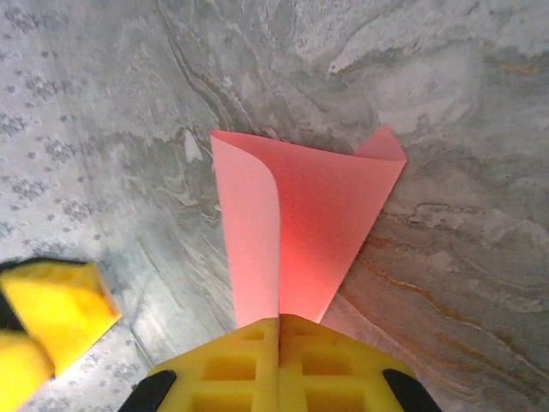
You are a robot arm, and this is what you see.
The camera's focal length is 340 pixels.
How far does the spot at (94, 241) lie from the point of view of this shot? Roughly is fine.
The spot at (94, 241) sits 66 centimetres from the camera.
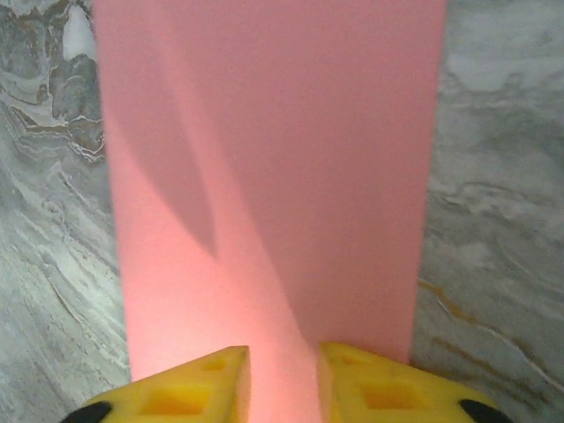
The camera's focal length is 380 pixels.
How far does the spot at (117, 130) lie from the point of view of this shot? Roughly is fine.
The spot at (117, 130) sits 13 centimetres from the camera.
